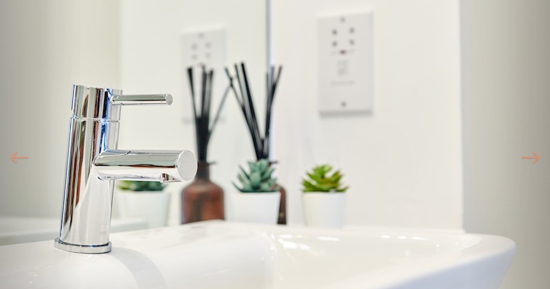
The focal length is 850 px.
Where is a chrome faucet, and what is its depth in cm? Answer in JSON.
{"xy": [106, 166], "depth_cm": 78.4}
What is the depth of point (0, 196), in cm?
85.4
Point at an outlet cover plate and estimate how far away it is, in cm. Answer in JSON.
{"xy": [346, 62], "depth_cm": 119.8}
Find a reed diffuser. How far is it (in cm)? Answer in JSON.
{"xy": [252, 116], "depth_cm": 113.1}
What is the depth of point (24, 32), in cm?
88.8
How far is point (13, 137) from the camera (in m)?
0.873
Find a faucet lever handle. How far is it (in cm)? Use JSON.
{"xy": [140, 99], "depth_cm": 79.2}
